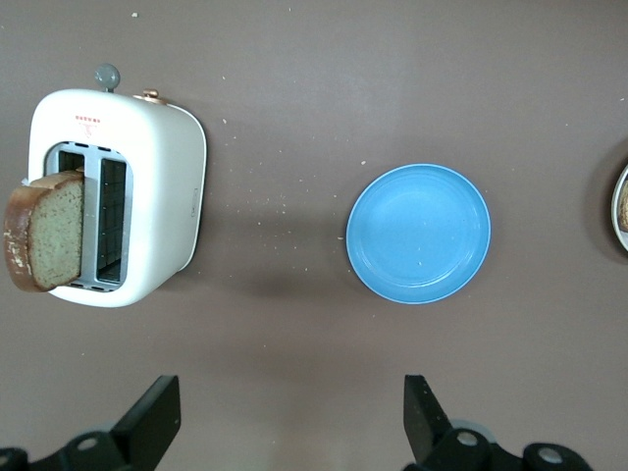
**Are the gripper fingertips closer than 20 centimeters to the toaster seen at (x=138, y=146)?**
No.

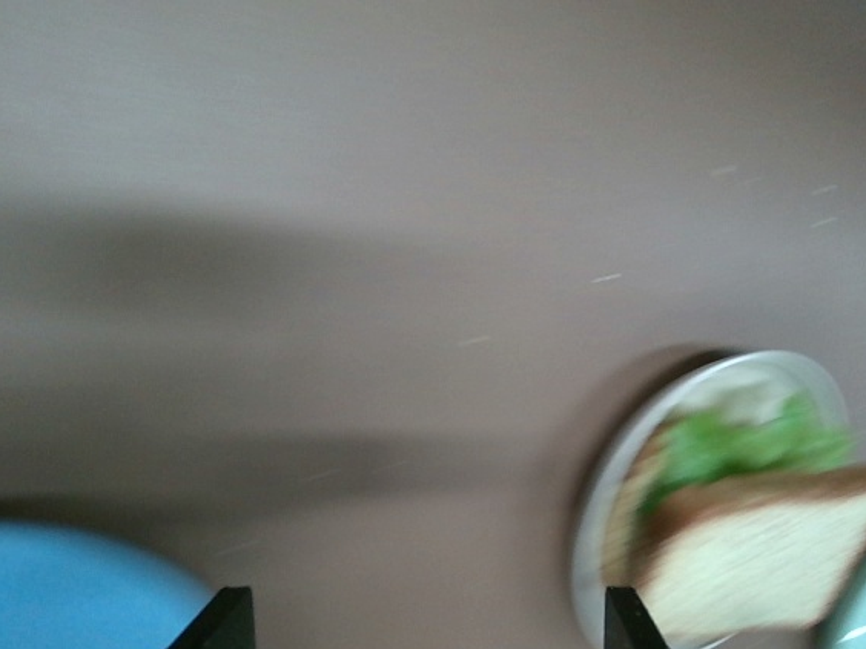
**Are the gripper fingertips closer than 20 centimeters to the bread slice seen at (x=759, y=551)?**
No.

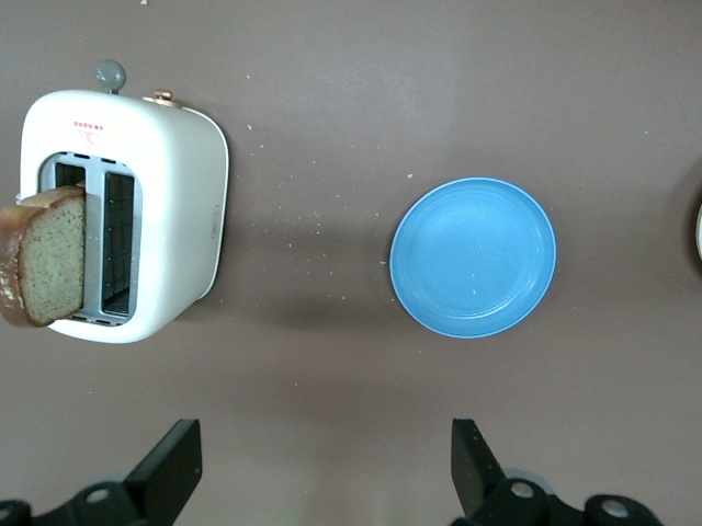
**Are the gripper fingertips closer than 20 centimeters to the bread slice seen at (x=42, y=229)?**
No.

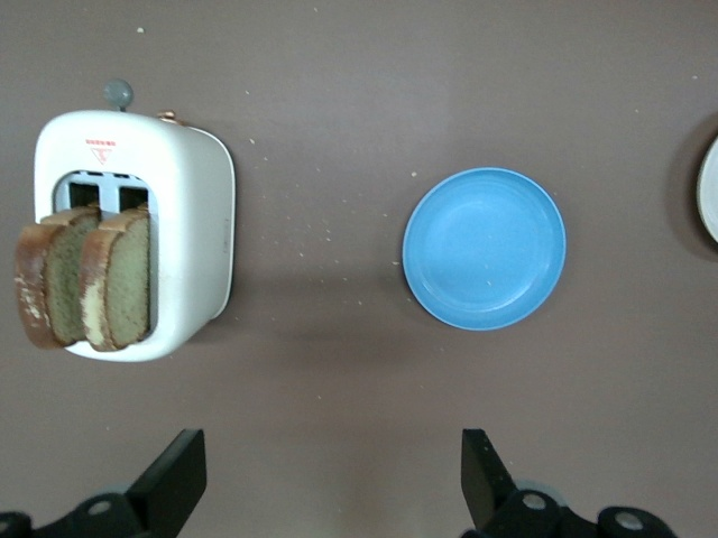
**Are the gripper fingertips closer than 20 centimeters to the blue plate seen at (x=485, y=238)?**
No.

